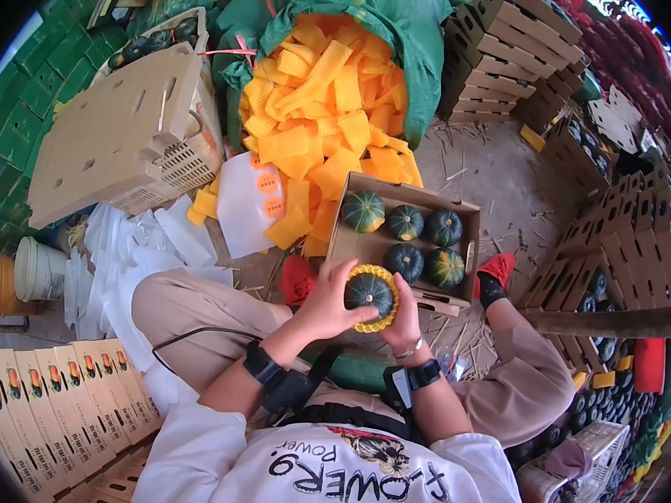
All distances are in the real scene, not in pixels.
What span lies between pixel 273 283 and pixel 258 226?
0.16 meters

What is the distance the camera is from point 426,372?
13.37 inches

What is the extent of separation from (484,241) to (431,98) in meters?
0.46

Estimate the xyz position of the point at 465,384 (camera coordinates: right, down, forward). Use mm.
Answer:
(256, 260, 409)

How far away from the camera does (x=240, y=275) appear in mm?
685

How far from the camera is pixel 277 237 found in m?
0.67

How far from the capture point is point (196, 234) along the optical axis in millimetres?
684

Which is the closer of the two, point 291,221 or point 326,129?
point 326,129

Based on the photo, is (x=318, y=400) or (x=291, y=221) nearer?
(x=318, y=400)

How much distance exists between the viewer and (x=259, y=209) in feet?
2.13

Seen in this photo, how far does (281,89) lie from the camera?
0.55 metres

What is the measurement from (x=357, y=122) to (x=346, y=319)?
427mm

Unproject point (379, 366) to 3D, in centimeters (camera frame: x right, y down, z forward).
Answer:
(9.0, 23.5, 48.5)

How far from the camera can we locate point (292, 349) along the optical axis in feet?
1.06

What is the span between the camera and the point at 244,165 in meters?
0.62

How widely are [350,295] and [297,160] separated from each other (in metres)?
0.36

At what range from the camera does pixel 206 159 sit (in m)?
0.60

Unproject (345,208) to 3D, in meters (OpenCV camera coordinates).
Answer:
(0.021, -0.088, 0.516)

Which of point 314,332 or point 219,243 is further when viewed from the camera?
point 219,243

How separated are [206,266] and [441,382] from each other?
0.65m

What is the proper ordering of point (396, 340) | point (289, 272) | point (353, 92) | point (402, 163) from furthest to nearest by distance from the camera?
1. point (289, 272)
2. point (402, 163)
3. point (353, 92)
4. point (396, 340)

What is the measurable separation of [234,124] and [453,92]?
0.70 metres

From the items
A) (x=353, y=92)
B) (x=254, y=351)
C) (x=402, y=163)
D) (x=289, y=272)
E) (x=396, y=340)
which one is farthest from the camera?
(x=289, y=272)
